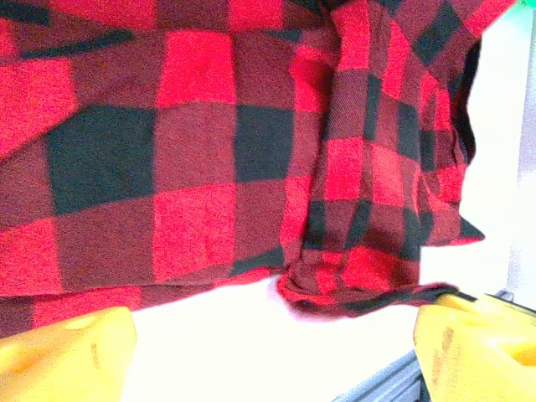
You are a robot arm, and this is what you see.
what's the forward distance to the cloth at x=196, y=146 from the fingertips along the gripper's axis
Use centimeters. 7.6 cm
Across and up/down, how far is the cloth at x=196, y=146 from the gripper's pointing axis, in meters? left by 0.035 m, up by 0.030 m
